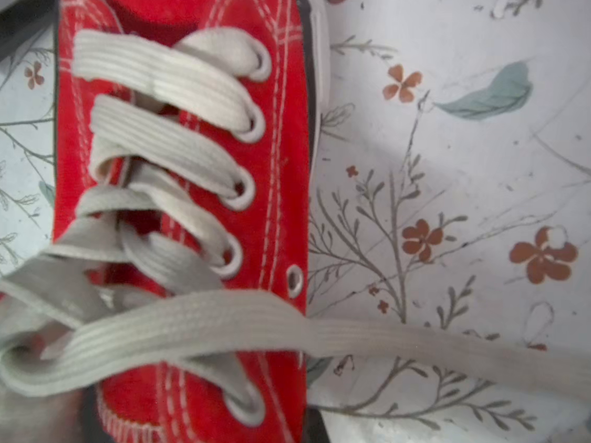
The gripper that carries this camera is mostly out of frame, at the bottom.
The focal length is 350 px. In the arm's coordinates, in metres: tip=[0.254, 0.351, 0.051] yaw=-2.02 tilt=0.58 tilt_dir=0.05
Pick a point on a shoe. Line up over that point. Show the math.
Shoe: pixel (194, 67)
Where the gripper would land: (327, 384)
Gap right in the picture ≈ -0.018 m
Gap up in the picture ≈ 0.084 m
Picture right, in the arm's axes = (cos(yaw), sin(yaw)) = (cos(-2.02), sin(-2.02)) = (-0.434, -0.901)
Picture up, in the arm's axes = (-sin(yaw), cos(yaw)) = (0.901, -0.434)
Move = gap right * picture right + gap up * picture up = -0.018 * (-0.434, -0.901) + 0.084 * (0.901, -0.434) = (0.083, -0.020) m
Goal = tip + move = (0.254, 0.351) + (0.083, -0.020) = (0.337, 0.331) m
Length of the move = sqrt(0.083^2 + (-0.020)^2) = 0.085 m
Lined up to begin with (within 0.02 m)? 0.085 >= 0.02, so no
